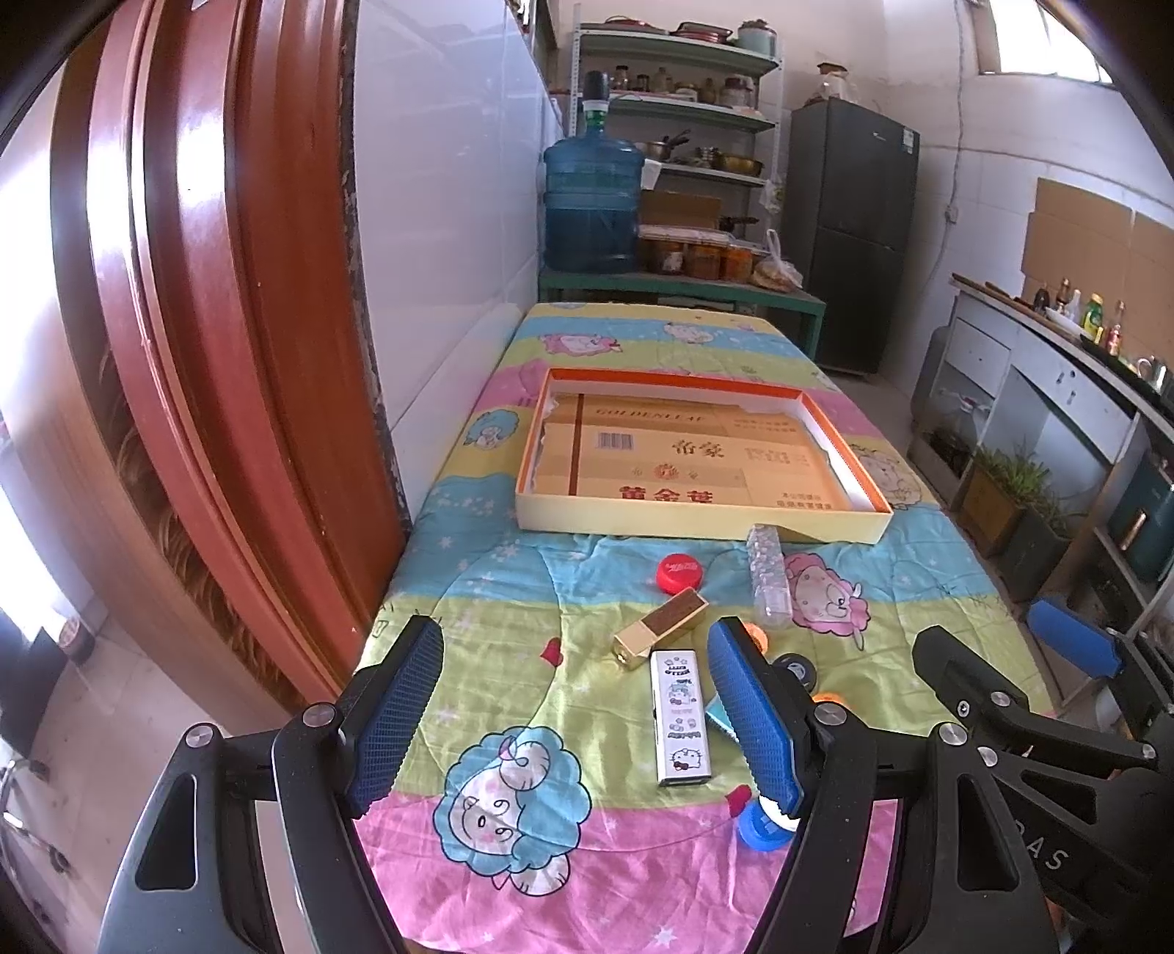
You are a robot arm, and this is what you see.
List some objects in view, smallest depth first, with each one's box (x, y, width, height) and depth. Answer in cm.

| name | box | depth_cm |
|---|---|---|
| blue bottle cap | [738, 798, 55, 54] | 15.6 |
| white rectangular box | [650, 649, 62, 137] | 19.4 |
| black bottle cap | [771, 653, 46, 40] | 22.9 |
| clear plastic tube | [747, 525, 45, 103] | 26.6 |
| red bottle cap | [656, 553, 48, 42] | 28.8 |
| shallow cardboard box | [515, 368, 377, 176] | 30.5 |
| blue water jug | [544, 71, 100, 202] | 96.7 |
| shallow cardboard box | [639, 191, 82, 38] | 107.9 |
| black refrigerator | [779, 99, 140, 275] | 147.3 |

